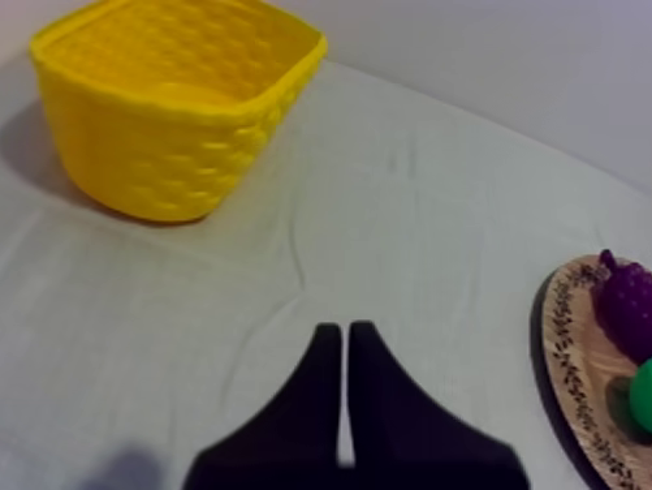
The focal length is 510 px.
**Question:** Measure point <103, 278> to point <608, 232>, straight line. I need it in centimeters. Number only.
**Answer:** 56.7

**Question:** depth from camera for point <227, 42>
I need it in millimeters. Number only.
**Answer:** 472

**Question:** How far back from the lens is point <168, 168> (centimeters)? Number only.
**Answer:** 32.4

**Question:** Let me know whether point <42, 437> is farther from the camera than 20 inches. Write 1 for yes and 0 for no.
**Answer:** 0

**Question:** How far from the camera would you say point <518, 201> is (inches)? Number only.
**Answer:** 21.7

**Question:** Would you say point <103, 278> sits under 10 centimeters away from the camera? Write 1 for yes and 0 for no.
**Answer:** 0

